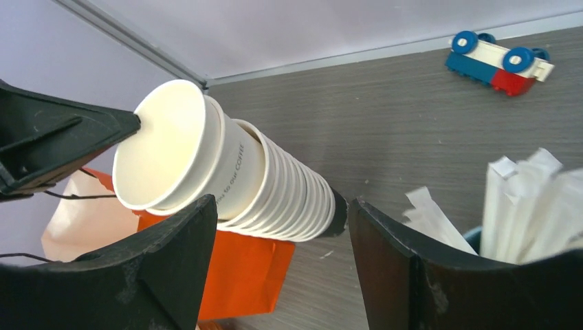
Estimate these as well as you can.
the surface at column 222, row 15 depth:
53.2cm.
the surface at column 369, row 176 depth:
43.8cm.
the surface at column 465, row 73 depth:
38.2cm.
